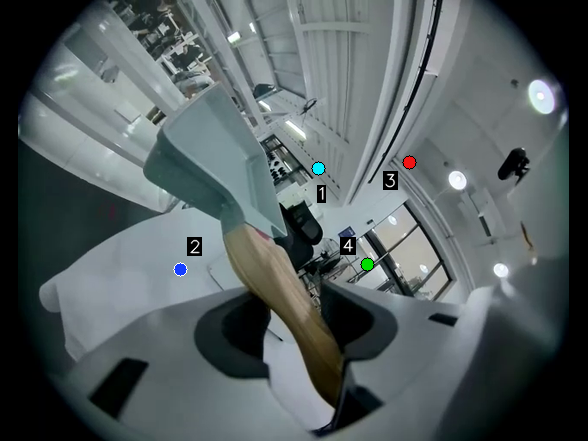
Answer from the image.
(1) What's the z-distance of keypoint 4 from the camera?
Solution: About 3.51 metres
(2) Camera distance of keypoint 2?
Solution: About 0.20 metres
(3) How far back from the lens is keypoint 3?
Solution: About 3.52 metres
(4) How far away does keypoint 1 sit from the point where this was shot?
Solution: About 4.24 metres
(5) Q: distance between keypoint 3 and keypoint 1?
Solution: About 3.34 metres
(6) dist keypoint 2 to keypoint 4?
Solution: About 4.29 metres
